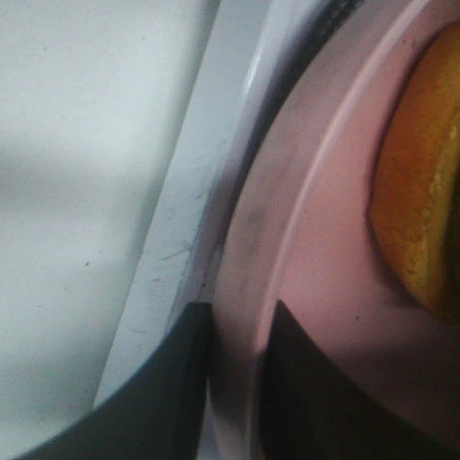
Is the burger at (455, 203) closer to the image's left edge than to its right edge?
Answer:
no
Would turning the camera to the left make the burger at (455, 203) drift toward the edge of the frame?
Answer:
yes
